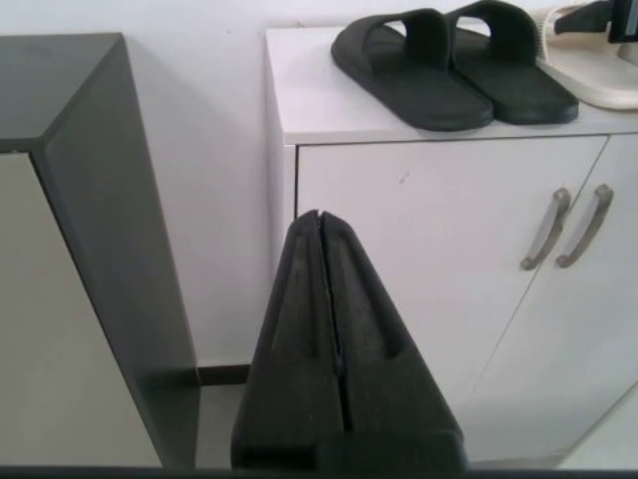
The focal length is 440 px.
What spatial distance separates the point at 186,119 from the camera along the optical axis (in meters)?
0.496

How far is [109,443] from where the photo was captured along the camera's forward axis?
0.483 metres

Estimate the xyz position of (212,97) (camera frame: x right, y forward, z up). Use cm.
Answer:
(-12.1, 48.4, 16.0)

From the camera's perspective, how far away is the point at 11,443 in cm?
46.6

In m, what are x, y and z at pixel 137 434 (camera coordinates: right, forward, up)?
(-0.208, 0.477, -0.224)

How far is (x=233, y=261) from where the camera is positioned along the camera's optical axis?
63.9 cm

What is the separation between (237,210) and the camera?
0.585 metres

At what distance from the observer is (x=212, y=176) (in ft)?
1.799

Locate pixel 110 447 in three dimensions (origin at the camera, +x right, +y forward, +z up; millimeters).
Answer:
(-245, 487, -245)

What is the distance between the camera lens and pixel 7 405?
0.425m

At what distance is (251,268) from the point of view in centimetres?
65.0

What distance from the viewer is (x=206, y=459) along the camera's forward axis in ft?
2.261
